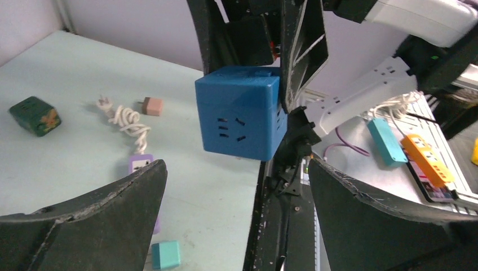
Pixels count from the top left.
- distance left right from fingers to the cube near (243, 116)? Use a full sentence.
- Relative to the jaws, the side-to-side position of the cube near (243, 116) is 0.4 cm to the right.
- distance left right from fingers to the teal plug near (164, 250)? Use a full sentence.
- Relative to the jaws, the side-to-side position of the teal plug near (164, 250) is 12.6 cm to the left.
